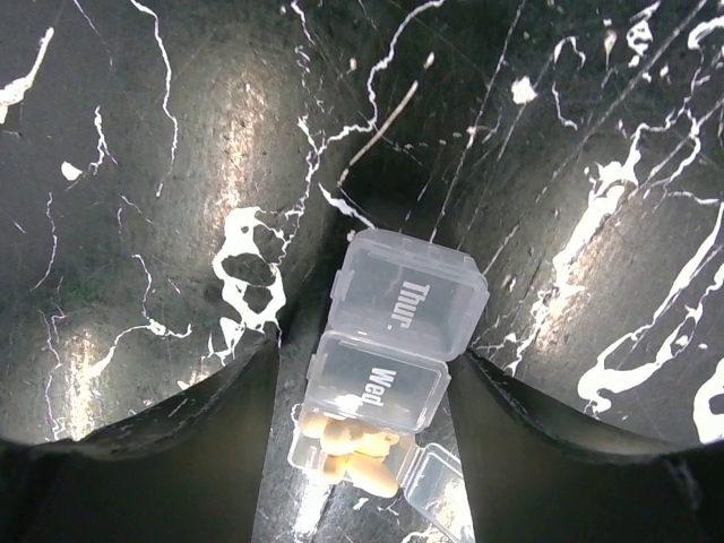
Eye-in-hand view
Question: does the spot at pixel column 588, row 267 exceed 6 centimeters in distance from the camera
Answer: yes

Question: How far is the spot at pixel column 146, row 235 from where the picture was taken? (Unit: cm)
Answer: 14.3 centimeters

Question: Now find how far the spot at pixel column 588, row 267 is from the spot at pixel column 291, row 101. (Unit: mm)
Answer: 101 millimeters

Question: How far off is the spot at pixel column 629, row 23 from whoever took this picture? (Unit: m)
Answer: 0.109 meters

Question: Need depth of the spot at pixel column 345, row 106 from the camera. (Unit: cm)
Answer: 12.2 centimeters

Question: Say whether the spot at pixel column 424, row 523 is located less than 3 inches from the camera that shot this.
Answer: no

